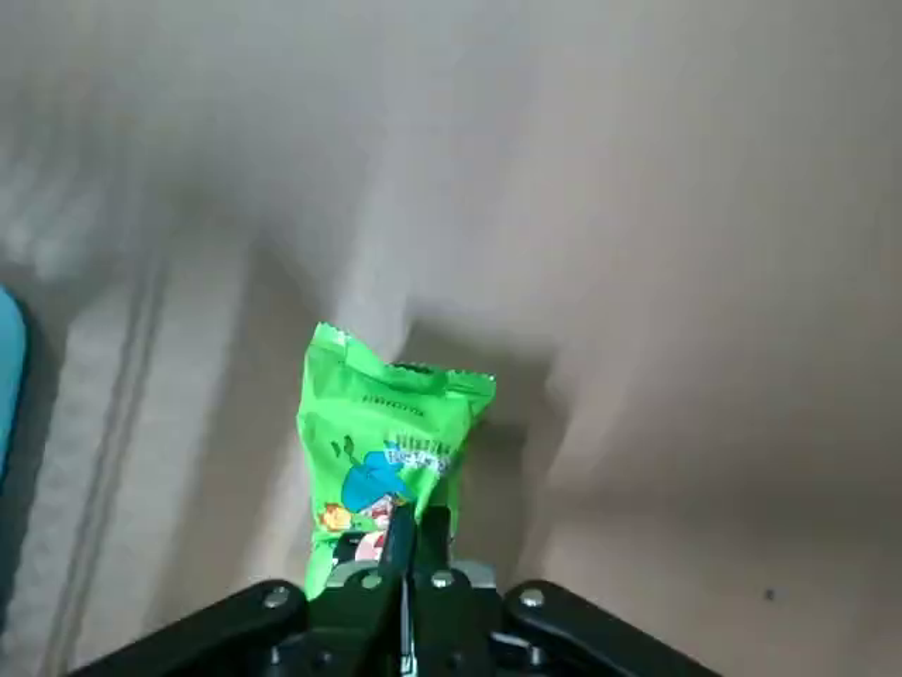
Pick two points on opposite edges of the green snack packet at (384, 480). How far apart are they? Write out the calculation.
True size ≈ 4.4 cm
Endpoints: (306, 457), (457, 502)
Size in the image = √((457 − 306)² + (502 − 457)²) = 158 px
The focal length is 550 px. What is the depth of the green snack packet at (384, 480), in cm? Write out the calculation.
Distance = focal length × true size / size in the image = 550 × 4.4 / 158 = 15.3 cm
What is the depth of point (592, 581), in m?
0.167
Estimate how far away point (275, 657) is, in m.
0.083
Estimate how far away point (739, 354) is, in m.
0.146
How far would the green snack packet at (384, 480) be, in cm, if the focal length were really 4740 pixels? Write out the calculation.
Distance = focal length × true size / size in the image = 4740 × 4.4 / 158 = 132.0 cm
